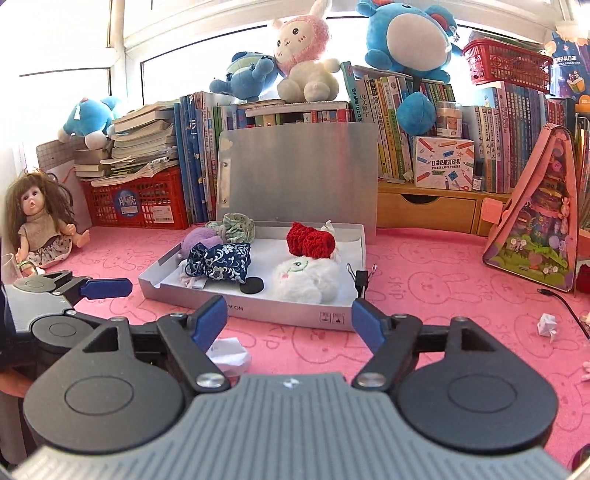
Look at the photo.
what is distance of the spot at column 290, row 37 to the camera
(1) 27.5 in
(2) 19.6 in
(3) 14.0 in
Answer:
(2) 19.6 in
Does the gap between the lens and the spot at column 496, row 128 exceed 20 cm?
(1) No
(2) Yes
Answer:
(2) Yes
